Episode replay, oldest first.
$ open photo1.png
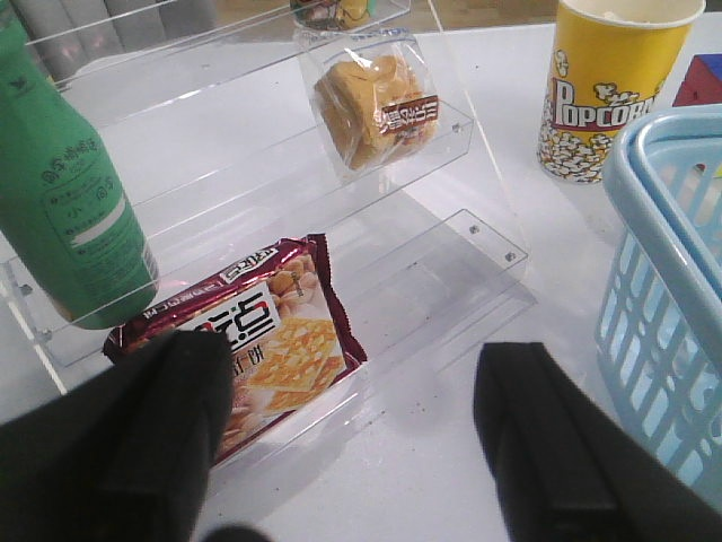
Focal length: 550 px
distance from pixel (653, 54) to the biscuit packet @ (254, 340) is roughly 39.5 centimeters
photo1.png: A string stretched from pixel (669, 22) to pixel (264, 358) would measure 43.0 centimeters.
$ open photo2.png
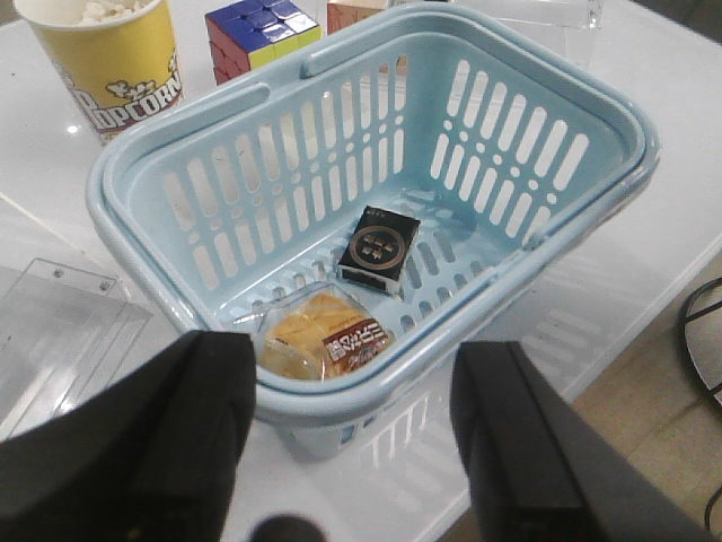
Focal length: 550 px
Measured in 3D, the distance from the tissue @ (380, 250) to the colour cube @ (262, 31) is 26.9 centimeters.
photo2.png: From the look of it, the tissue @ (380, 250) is 47.7 centimeters from the camera.
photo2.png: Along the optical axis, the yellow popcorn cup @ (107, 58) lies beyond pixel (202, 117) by 9.6 centimeters.
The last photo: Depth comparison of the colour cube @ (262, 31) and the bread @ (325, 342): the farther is the colour cube.
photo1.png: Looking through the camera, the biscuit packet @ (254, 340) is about 35.2 centimeters away.
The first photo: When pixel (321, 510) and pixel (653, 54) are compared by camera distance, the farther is pixel (653, 54).
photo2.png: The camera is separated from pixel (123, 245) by 28.8 centimeters.
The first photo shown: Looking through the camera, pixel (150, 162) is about 64.3 centimeters away.
